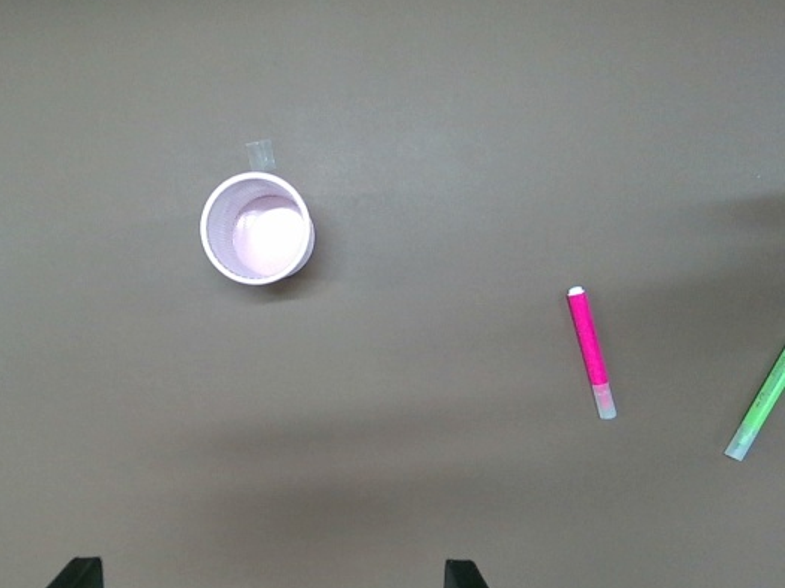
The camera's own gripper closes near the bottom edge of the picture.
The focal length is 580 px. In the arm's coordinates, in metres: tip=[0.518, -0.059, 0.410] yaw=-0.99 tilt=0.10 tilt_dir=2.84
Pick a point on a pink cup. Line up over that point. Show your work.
Pink cup: at (258, 230)
Spot straight below the gripper: (332, 354)
Offset right in the image ≈ -0.068 m
Offset up in the image ≈ 0.122 m
Image right, in the arm's axes = (cos(yaw), sin(yaw)) = (cos(-0.99), sin(-0.99)) = (0.549, -0.836)
Image up, in the arm's axes = (-sin(yaw), cos(yaw)) = (0.836, 0.549)
Move = offset right × image right + offset up × image up = -0.068 × (0.549, -0.836) + 0.122 × (0.836, 0.549) = (0.065, 0.124) m
Target = tip + move = (0.518, -0.059) + (0.065, 0.124) = (0.583, 0.065) m
Length of the move = √(0.065² + 0.124²) = 0.140 m
Lined up to begin with (within 0.02 m)? 0.140 ≥ 0.02, so no
